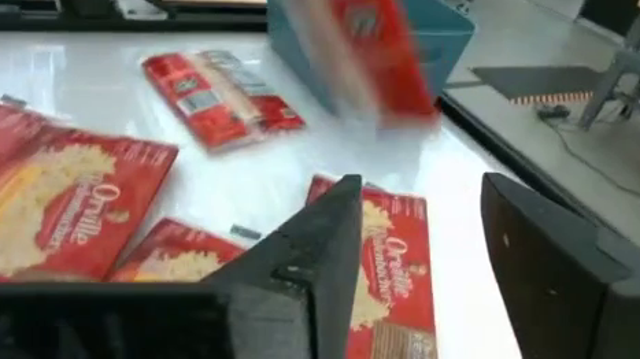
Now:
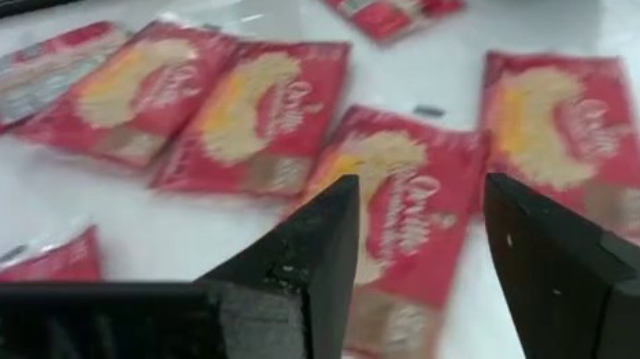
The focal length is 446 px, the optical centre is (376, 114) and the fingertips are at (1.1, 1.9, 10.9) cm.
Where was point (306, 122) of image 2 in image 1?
[103, 234]
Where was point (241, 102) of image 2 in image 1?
[27, 200]
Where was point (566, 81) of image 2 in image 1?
[379, 217]
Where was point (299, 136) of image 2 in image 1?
[91, 250]
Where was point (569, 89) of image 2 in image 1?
[379, 225]
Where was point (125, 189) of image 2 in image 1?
out of view
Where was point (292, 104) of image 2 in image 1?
[92, 210]
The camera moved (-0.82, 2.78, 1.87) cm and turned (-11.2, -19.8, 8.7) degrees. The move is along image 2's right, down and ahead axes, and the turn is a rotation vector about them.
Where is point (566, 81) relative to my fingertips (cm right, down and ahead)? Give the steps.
Match in image 1: (379, 217)
Lens distortion: small
With the camera's turn undone = (379, 217) rotated by (11.2, 19.8, -8.7) degrees = (548, 118)
Shift in y = 118 − 81 = 37 px
Pixels from centre = 118 − 114 = 4 px
Depth = (focal length × move down − pixels from centre × move ahead) ÷ shift = (446 × 2.78 − 4 × 1.87) ÷ 37 = (1239.88 − 7.48) ÷ 37 = 1232.4 ÷ 37 = 33.3 cm
Right of the camera = (x − centre x) × depth ÷ focal length = (566 − 376) × 33.3 ÷ 446 = 14.2 cm
Down from the camera = (y − centre y) × depth ÷ focal length = (81 − 114) × 33.3 ÷ 446 = -2.5 cm
From the fingertips = (right, down, depth) − fingertips = (14.2, -2.5, 33.3) − (1.1, 1.9, 10.9) = (13.1, -4.4, 22.4) cm
If I closed now, would that point be between the fingertips? no
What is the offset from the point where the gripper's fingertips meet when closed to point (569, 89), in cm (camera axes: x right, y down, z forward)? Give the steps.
Match in image 1: (379, 225)
Lens distortion: small
With the camera's turn undone = (379, 225) rotated by (11.2, 19.8, -8.7) degrees = (549, 126)
Shift in y = 126 − 89 = 37 px
Pixels from centre = 126 − 114 = 12 px
Depth = (focal length × move down − pixels from centre × move ahead) ÷ shift = (446 × 2.78 − 12 × 1.87) ÷ 37 = (1239.88 − 22.44) ÷ 37 = 1217.44 ÷ 37 = 32.9 cm
Right of the camera = (x − centre x) × depth ÷ focal length = (569 − 376) × 32.9 ÷ 446 = 14.2 cm
Down from the camera = (y − centre y) × depth ÷ focal length = (89 − 114) × 32.9 ÷ 446 = -1.8 cm
From the fingertips = (right, down, depth) − fingertips = (14.2, -1.8, 32.9) − (1.1, 1.9, 10.9) = (13.1, -3.7, 22.0) cm
If I closed now, would that point be between the fingertips? no
